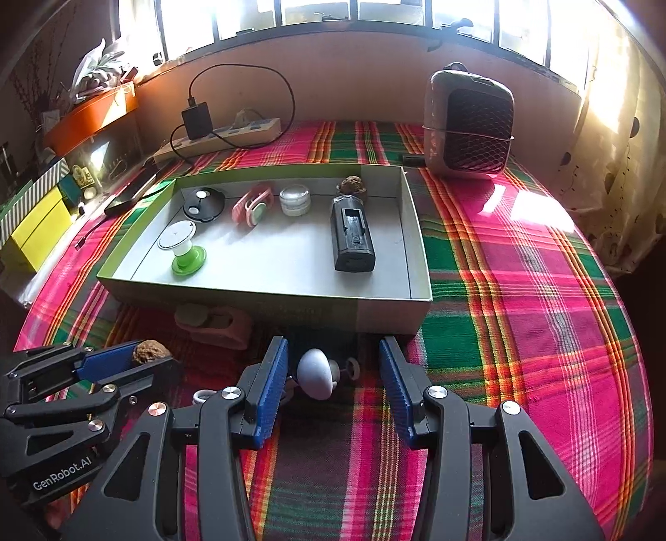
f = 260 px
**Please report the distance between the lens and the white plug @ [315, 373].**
approx. 11.0 cm

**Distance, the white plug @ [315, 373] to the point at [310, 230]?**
approx. 12.7 cm

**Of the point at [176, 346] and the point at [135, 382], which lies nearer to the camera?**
the point at [135, 382]

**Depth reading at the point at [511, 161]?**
approx. 33.3 cm

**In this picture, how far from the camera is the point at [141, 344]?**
approx. 11.6 cm

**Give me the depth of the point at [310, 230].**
approx. 20.7 cm

